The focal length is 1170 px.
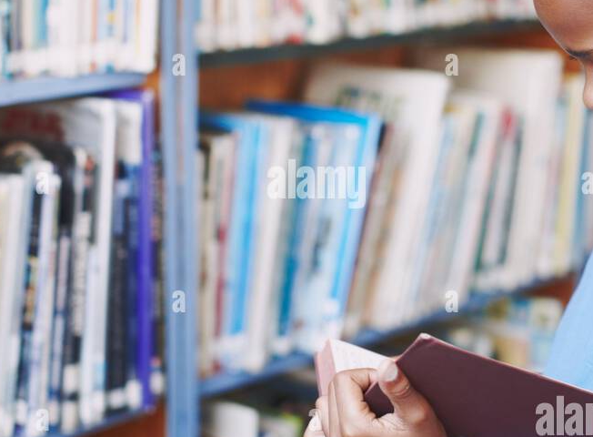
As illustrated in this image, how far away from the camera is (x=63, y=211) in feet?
4.61

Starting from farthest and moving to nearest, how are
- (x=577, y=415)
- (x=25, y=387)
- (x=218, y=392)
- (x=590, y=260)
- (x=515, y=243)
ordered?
1. (x=515, y=243)
2. (x=218, y=392)
3. (x=25, y=387)
4. (x=590, y=260)
5. (x=577, y=415)

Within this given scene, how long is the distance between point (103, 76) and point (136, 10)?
92 mm

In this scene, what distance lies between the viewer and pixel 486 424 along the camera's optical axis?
1046 mm

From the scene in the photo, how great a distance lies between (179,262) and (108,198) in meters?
0.14

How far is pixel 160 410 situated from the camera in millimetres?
1573

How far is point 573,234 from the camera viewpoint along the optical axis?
207 centimetres

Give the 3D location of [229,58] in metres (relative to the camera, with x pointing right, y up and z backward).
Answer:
(-0.09, 0.22, -1.65)

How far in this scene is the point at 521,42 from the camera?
7.12ft

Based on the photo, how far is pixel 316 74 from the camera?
198cm

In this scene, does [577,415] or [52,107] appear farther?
[52,107]

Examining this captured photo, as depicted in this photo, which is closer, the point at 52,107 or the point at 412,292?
the point at 52,107

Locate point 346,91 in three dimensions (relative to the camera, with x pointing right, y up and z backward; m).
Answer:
(0.08, 0.21, -1.90)

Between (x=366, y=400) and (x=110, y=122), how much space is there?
0.56 m

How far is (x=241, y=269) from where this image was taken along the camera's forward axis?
5.27ft

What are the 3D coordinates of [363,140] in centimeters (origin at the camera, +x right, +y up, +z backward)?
(10, 11, -167)

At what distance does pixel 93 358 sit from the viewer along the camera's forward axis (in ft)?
4.78

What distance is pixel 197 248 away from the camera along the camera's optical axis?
1.52 metres

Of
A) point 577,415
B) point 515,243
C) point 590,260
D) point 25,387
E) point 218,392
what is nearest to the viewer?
point 577,415

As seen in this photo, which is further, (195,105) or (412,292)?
(412,292)

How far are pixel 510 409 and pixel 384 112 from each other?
2.87 ft

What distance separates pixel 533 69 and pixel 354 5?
415 mm

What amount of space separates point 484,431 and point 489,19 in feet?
3.43
